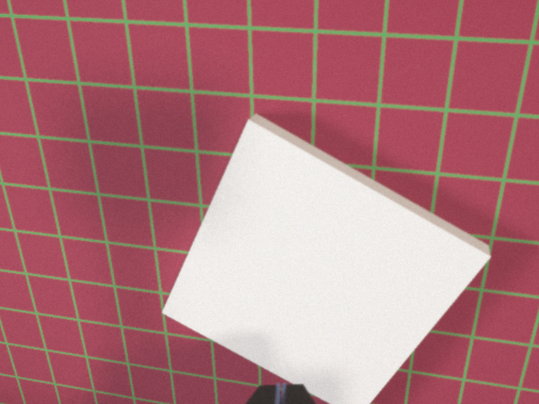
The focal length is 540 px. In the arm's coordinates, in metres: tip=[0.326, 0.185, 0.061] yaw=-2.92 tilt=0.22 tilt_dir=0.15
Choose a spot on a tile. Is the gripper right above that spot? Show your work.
Tile: pixel (319, 269)
Spot straight below the gripper: (317, 301)
Gap right in the image: about 0.001 m
Gap up in the image: about 0.013 m
Image right, in the arm's axes = (cos(yaw), sin(yaw)) = (cos(-2.92), sin(-2.92)) = (-0.976, -0.220)
Image up, in the arm's axes = (-sin(yaw), cos(yaw)) = (0.220, -0.976)
Move = gap right * image right + gap up * image up = 0.001 * (-0.976, -0.220) + 0.013 * (0.220, -0.976) = (0.002, -0.013) m
New position = tip + move = (0.326, 0.185) + (0.002, -0.013) = (0.328, 0.172) m
Distance to move = sqrt(0.002^2 + (-0.013)^2) = 0.013 m
Lined up (within 0.02 m)? 0.013 < 0.02, so yes
